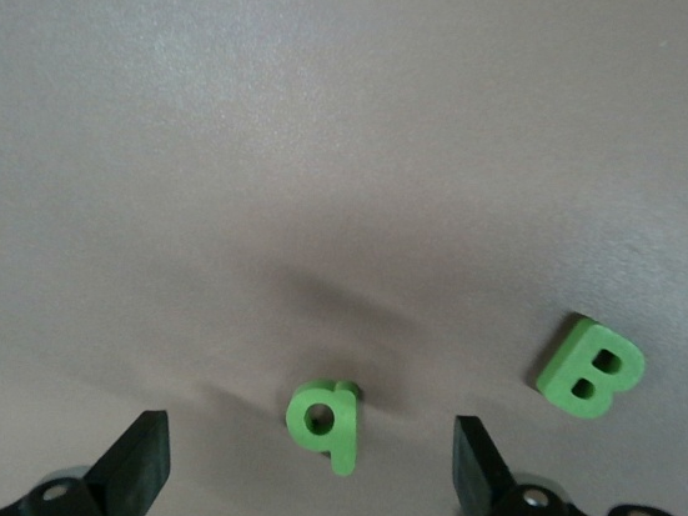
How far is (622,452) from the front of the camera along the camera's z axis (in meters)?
0.174

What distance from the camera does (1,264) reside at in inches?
6.62

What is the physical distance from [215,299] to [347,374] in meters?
0.053

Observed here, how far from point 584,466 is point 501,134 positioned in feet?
0.403

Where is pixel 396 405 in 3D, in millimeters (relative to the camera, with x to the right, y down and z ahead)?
(19, 53, 173)

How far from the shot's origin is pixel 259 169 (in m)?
0.159

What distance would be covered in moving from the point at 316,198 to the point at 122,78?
74 mm

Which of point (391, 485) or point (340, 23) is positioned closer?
point (340, 23)

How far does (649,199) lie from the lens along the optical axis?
15.7 cm

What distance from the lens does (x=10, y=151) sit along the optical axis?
0.161 m

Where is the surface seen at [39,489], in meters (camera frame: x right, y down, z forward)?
(-0.066, 0.050, 0.104)

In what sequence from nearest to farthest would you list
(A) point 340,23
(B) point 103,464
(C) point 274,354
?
(B) point 103,464 < (A) point 340,23 < (C) point 274,354

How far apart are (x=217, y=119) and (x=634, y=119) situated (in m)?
0.134

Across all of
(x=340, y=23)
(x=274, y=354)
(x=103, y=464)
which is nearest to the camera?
(x=103, y=464)

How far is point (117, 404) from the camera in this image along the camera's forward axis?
0.176 meters

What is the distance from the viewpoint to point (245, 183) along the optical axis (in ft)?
0.525

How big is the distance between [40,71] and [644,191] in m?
0.201

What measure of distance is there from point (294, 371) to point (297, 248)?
44 mm

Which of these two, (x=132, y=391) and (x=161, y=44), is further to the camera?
(x=132, y=391)

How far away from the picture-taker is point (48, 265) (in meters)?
0.168

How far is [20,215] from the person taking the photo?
0.165 m

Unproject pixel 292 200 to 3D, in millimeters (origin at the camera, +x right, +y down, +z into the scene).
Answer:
(-17, -19, 161)

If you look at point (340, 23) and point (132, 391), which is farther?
point (132, 391)
